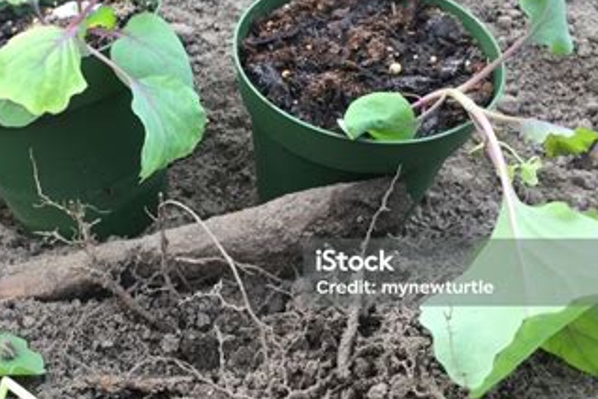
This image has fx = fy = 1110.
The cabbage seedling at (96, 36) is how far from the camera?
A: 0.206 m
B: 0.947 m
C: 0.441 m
C: 0.441 m
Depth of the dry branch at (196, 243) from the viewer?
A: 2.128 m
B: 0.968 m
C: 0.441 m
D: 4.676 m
C: 0.441 m
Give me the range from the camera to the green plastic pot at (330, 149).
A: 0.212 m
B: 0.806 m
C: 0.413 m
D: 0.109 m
C: 0.413 m
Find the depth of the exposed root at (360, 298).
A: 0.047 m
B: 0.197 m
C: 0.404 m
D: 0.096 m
C: 0.404 m
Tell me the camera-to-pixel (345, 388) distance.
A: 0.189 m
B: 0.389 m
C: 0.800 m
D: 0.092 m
B: 0.389 m
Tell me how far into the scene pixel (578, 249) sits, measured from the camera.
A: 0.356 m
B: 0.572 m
A: 0.356 m
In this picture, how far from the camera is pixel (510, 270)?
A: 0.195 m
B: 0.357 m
B: 0.357 m
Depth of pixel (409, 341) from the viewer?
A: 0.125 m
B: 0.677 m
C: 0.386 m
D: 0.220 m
C: 0.386 m
